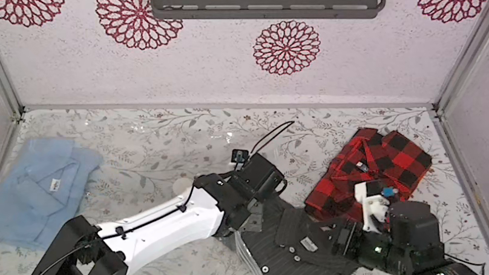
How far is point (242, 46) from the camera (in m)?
1.136
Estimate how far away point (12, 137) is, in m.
1.235
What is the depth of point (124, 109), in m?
1.233
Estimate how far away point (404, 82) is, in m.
1.228
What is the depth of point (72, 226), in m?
0.509
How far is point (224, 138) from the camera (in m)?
1.144
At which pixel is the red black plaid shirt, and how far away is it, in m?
(393, 154), 1.089 m
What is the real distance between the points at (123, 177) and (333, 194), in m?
0.500
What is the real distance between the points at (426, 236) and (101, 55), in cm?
85.9
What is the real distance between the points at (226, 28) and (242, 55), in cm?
9.4
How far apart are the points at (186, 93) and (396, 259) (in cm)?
74.3
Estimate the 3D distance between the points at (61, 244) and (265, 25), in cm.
78.1
